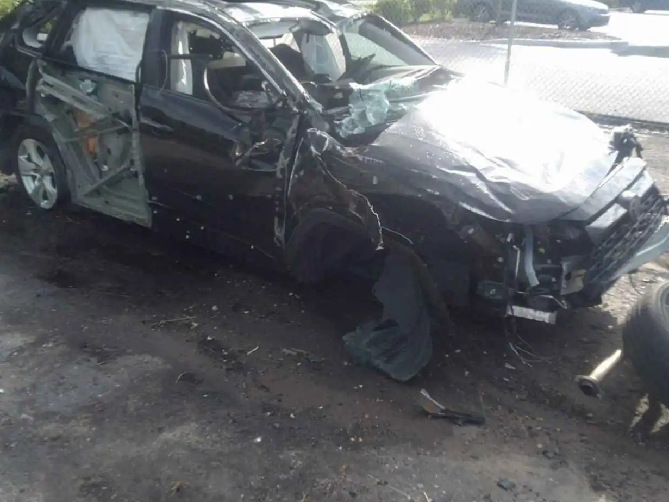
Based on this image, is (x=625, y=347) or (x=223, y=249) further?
(x=223, y=249)

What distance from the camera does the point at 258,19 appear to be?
189 inches

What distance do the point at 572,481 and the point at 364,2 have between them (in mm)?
17412

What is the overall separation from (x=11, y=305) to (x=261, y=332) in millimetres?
1572

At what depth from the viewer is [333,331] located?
452 centimetres

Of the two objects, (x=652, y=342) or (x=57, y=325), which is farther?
(x=57, y=325)

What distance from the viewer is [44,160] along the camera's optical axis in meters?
5.89

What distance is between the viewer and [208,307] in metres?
4.79

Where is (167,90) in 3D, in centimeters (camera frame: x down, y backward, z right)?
(-101, -484, -105)

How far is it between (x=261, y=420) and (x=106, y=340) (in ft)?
3.97

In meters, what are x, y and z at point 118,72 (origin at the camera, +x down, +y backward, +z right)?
(-1.20, -5.19, -1.45)

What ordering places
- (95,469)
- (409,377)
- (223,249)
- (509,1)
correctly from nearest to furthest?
(95,469)
(409,377)
(223,249)
(509,1)

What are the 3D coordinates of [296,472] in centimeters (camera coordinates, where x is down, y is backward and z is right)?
(93, -330, -16)

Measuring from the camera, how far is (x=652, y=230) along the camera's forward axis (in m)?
4.28

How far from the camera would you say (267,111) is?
14.3ft

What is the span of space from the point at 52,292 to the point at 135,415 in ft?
5.28

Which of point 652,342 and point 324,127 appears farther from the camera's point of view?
point 324,127

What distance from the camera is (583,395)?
3945mm

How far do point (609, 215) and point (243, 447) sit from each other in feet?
6.97

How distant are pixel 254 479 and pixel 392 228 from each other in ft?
4.53

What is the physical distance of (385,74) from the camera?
17.3 ft

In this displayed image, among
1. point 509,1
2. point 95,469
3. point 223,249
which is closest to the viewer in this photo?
point 95,469

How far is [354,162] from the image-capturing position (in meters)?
3.99
